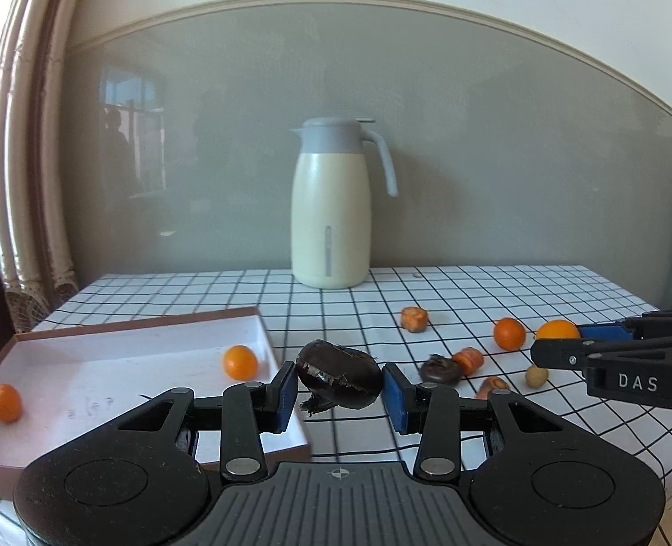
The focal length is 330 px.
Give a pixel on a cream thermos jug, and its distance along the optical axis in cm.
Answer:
(330,215), 50.2 cm

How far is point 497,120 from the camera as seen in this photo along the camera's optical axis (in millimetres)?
594

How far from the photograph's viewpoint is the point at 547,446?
0.06 metres

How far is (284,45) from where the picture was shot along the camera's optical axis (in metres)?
0.53

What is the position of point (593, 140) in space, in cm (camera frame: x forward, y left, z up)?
(60.8, -65.3, 35.0)

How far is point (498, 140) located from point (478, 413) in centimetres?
68.4

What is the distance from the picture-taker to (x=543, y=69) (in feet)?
1.81

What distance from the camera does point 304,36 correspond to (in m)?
0.52

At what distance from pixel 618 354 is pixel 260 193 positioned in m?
0.60

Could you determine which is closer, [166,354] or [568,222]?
[166,354]

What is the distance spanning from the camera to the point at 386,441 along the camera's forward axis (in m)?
0.24

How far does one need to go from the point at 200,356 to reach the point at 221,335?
35mm

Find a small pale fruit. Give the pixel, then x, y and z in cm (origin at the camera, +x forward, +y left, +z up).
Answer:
(536, 376), at (28.5, -20.7, -10.4)

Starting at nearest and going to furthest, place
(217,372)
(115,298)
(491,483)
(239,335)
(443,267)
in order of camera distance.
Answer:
(491,483), (217,372), (239,335), (115,298), (443,267)

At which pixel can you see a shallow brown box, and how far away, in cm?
(132,326), 32.3 cm

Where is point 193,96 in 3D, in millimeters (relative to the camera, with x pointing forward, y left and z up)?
(544, 280, 350)

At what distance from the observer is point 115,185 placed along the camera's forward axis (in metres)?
0.58

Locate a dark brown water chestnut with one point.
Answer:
(339,379)

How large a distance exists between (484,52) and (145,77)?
2.328 ft

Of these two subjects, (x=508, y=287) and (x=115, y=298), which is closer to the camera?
(x=115, y=298)

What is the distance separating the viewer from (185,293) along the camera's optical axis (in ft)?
1.71
